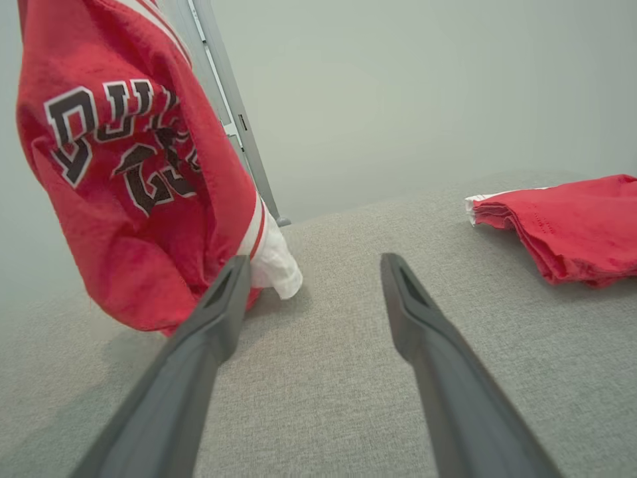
What's the length of the vector from point x=404, y=243 to point x=549, y=117?
(a) 65.4 cm
(b) 136.9 cm
a

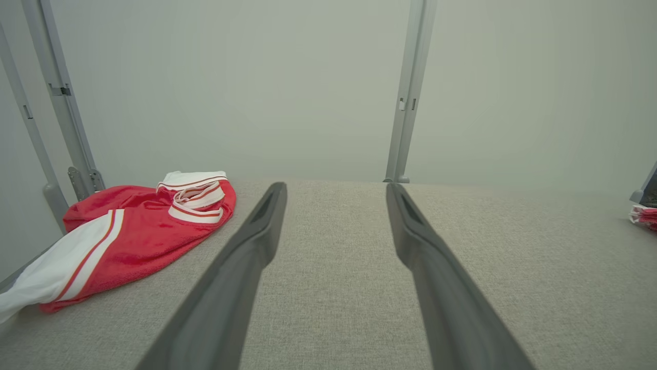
What's the length of the vector from point x=186, y=76 to the loose garment at x=128, y=236?
(a) 108.6 cm
(b) 202.0 cm
(c) 375.8 cm
(d) 58.3 cm
d

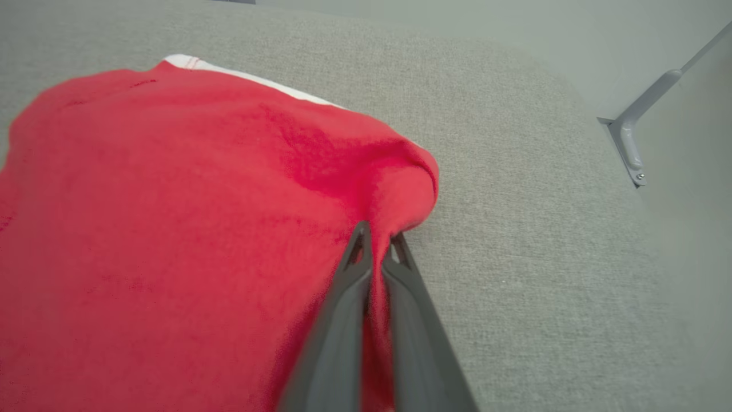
What's the length of the vector from point x=409, y=105 to point x=449, y=209?
(a) 9.1 cm
(b) 40.8 cm
(c) 19.2 cm
(d) 4.3 cm
a

